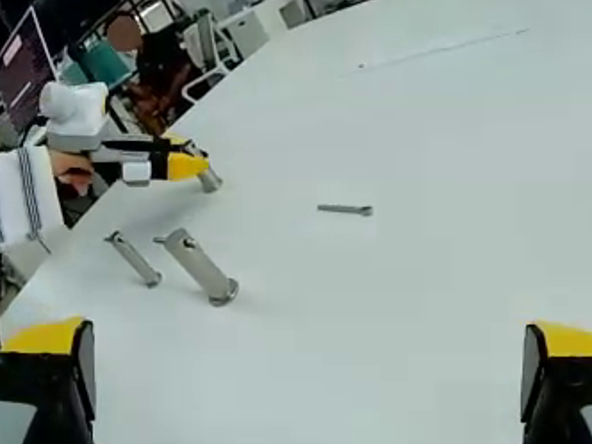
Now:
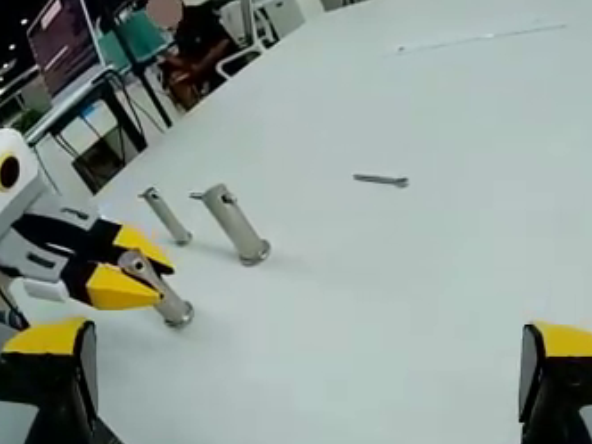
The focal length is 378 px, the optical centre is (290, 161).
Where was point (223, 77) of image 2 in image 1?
[189, 102]
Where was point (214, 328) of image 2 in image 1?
[187, 370]
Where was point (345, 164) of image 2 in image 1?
[310, 194]
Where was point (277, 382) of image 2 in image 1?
[254, 426]
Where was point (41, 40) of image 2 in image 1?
[5, 76]
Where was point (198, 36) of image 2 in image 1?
[160, 63]
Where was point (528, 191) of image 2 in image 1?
[499, 210]
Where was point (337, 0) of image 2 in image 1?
[299, 16]
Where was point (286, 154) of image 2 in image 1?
[250, 184]
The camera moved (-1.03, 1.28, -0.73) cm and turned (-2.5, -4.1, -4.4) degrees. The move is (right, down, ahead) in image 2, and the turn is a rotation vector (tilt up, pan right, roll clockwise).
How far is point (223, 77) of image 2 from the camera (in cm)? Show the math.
Match in image 1: (189, 102)
Lens distortion: small
Without the rotation = (189, 102) rotated by (2.5, 4.1, 4.4) degrees = (222, 80)
Parallax in y = 80 − 77 = 3 px, too small to triangulate
Depth by eye ≈ 238.2 cm
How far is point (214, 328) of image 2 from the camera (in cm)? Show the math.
Match in image 1: (187, 370)
Lens distortion: too large to triangulate
Depth by eye ≈ 23.7 cm
